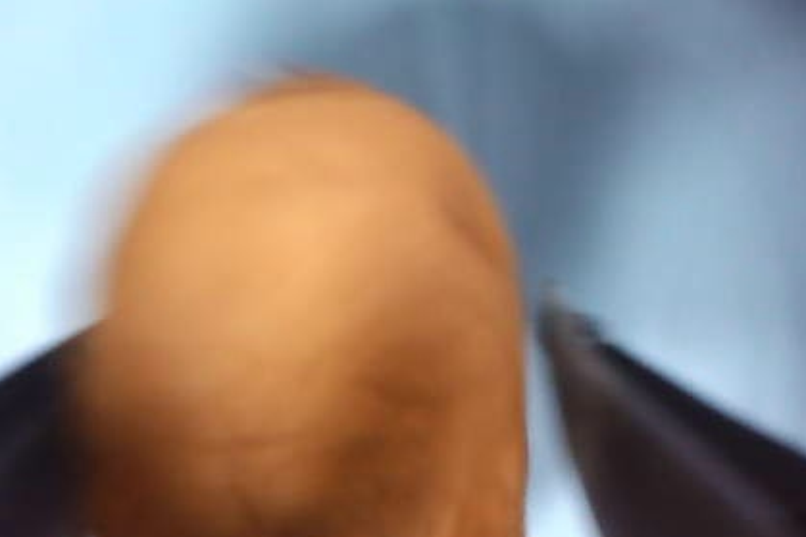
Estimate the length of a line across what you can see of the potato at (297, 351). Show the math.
True size ≈ 5.1 cm
Opposite edges: (79, 351), (524, 351)
Size in the image = 524 − 79 = 445 px
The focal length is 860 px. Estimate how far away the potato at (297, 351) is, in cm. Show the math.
Depth = focal length × true size / size in the image = 860 × 5.1 / 445 = 9.9 cm
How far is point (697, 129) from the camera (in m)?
0.125
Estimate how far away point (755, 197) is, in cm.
12.6
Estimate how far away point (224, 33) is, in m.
0.135
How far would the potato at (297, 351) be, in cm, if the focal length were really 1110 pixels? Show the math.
Depth = focal length × true size / size in the image = 1110 × 5.1 / 445 = 12.7 cm
